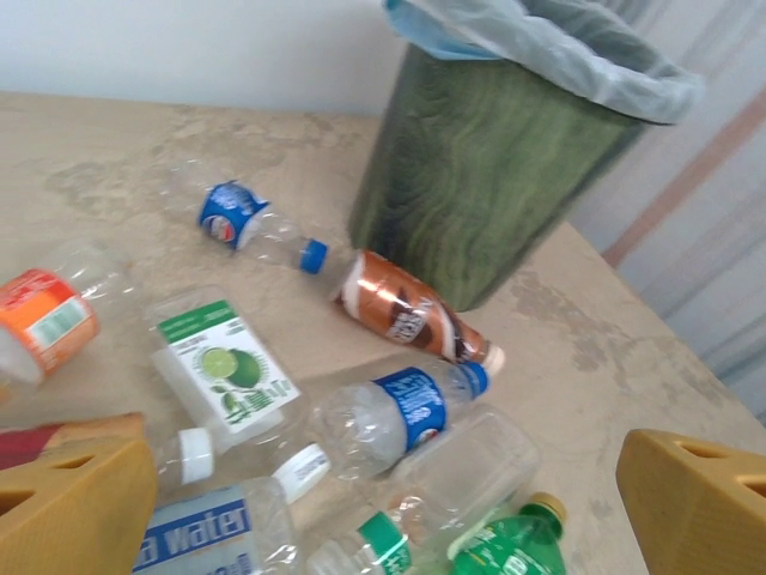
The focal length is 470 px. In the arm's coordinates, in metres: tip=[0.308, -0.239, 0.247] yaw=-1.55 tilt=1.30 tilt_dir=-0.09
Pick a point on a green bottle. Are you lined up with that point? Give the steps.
Green bottle: at (509, 545)
Spot straight below the gripper: below the image
Offset right in the image ~ 0.165 m
Offset up in the image ~ 0.061 m
Image right, in the arm's axes = (cos(yaw), sin(yaw)) = (cos(-1.55), sin(-1.55)) = (0.021, -1.000)
Image up, in the arm's axes = (-sin(yaw), cos(yaw)) = (1.000, 0.021)
Move = offset right * image right + offset up * image up = 0.165 * (0.021, -1.000) + 0.061 * (1.000, 0.021) = (0.064, -0.164) m
Goal = tip + move = (0.308, -0.239) + (0.064, -0.164) = (0.372, -0.403) m
Distance to move = sqrt(0.064**2 + (-0.164)**2) = 0.176 m
Lined up (within 0.02 m)? 0.176 >= 0.02, so no
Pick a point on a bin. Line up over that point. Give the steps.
Bin: at (479, 180)
Spot straight below the gripper: below the image
Offset right in the image ~ 0.106 m
Offset up in the image ~ 0.276 m
Image right, in the arm's axes = (cos(yaw), sin(yaw)) = (cos(-1.55), sin(-1.55)) = (0.021, -1.000)
Image up, in the arm's axes = (-sin(yaw), cos(yaw)) = (1.000, 0.021)
Move = offset right * image right + offset up * image up = 0.106 * (0.021, -1.000) + 0.276 * (1.000, 0.021) = (0.278, -0.100) m
Goal = tip + move = (0.308, -0.239) + (0.278, -0.100) = (0.586, -0.339) m
Distance to move = sqrt(0.278**2 + (-0.100)**2) = 0.295 m
Already lined up (within 0.02 m)? 0.295 >= 0.02, so no
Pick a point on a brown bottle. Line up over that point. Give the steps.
Brown bottle: at (407, 314)
Spot straight below the gripper: below the image
Offset right in the image ~ 0.091 m
Offset up in the image ~ 0.224 m
Image right, in the arm's axes = (cos(yaw), sin(yaw)) = (cos(-1.55), sin(-1.55)) = (0.021, -1.000)
Image up, in the arm's axes = (-sin(yaw), cos(yaw)) = (1.000, 0.021)
Move = offset right * image right + offset up * image up = 0.091 * (0.021, -1.000) + 0.224 * (1.000, 0.021) = (0.226, -0.086) m
Goal = tip + move = (0.308, -0.239) + (0.226, -0.086) = (0.534, -0.325) m
Distance to move = sqrt(0.226**2 + (-0.086)**2) = 0.242 m
Already lined up (within 0.02 m)? 0.242 >= 0.02, so no
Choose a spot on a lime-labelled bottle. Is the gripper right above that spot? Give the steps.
Lime-labelled bottle: at (222, 365)
Spot straight below the gripper: below the image
Offset right in the image ~ -0.040 m
Offset up in the image ~ 0.141 m
Image right, in the arm's axes = (cos(yaw), sin(yaw)) = (cos(-1.55), sin(-1.55)) = (0.021, -1.000)
Image up, in the arm's axes = (-sin(yaw), cos(yaw)) = (1.000, 0.021)
Move = offset right * image right + offset up * image up = -0.040 * (0.021, -1.000) + 0.141 * (1.000, 0.021) = (0.140, 0.043) m
Goal = tip + move = (0.308, -0.239) + (0.140, 0.043) = (0.448, -0.196) m
Distance to move = sqrt(0.140**2 + 0.043**2) = 0.146 m
Lined up (within 0.02 m)? 0.146 >= 0.02, so no
